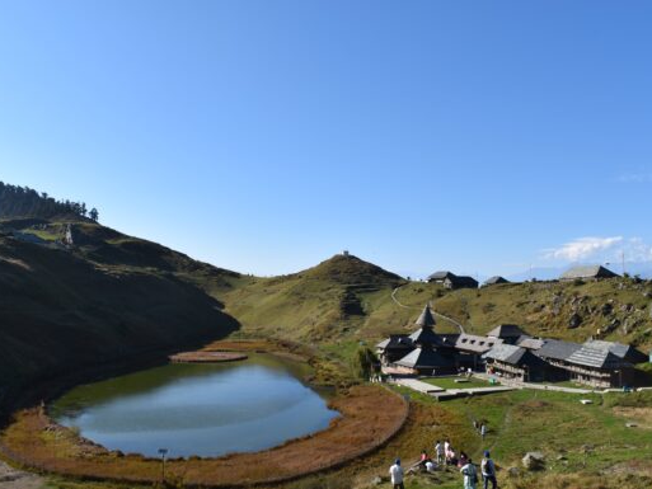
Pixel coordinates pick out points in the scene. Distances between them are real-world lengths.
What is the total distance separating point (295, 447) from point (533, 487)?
104ft

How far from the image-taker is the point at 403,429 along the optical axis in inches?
2311

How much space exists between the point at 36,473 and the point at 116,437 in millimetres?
11600

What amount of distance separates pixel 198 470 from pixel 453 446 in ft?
76.5

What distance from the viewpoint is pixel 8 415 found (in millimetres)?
67493

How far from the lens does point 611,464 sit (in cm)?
3308

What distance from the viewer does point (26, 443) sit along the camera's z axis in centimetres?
5649

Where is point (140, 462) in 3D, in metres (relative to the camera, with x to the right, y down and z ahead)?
(-16.84, 19.85, 50.06)

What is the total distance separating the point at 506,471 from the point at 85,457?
38.7 m

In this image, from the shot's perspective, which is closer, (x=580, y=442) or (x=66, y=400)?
(x=580, y=442)

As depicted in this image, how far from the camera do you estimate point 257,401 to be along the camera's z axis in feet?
252

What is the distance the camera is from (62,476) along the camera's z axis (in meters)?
47.4

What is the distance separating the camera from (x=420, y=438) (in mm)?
55240

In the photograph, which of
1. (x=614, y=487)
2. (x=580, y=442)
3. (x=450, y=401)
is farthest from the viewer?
(x=450, y=401)

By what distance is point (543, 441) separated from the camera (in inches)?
1912

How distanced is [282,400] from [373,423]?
19.3 meters

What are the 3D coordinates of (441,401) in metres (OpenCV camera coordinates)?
(14.92, 20.26, 70.28)

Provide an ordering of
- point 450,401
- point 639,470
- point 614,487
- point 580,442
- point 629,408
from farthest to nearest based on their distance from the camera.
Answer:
point 450,401 > point 629,408 > point 580,442 > point 639,470 > point 614,487

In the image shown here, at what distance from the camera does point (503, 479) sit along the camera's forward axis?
30836 millimetres

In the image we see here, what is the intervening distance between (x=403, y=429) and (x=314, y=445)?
10121 millimetres

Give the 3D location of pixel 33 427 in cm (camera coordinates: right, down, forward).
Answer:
(-3324, 2081, 6287)

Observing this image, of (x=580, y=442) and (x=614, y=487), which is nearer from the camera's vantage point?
(x=614, y=487)

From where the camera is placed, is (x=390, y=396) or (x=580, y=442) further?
(x=390, y=396)
